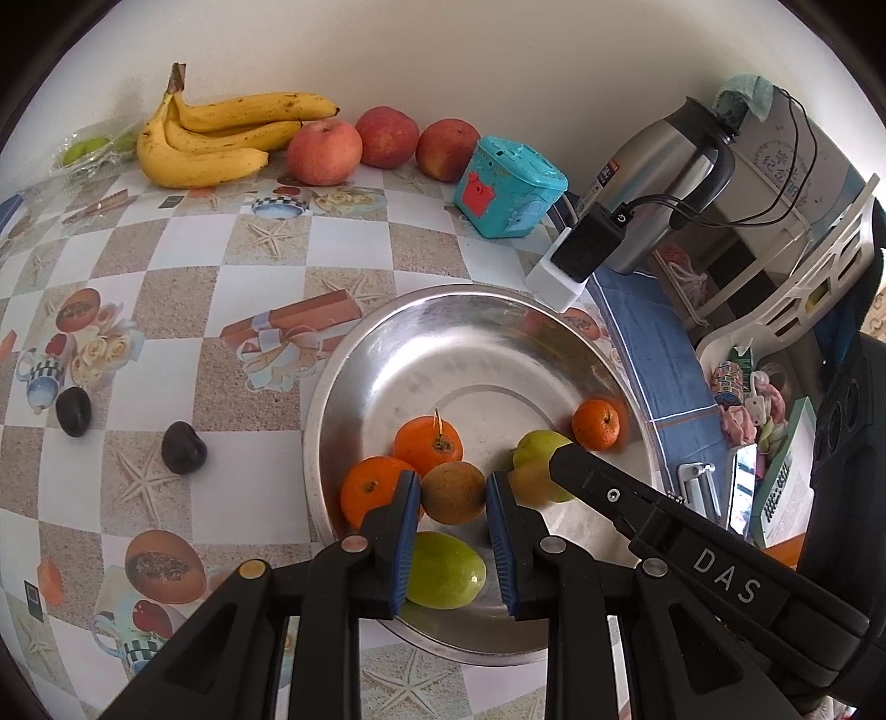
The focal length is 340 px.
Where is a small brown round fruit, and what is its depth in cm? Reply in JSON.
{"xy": [453, 488], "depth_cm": 12.3}
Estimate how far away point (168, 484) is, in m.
0.131
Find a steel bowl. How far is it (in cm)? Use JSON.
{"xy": [503, 368], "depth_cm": 24.4}
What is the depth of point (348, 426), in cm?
17.3
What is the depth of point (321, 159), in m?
0.231
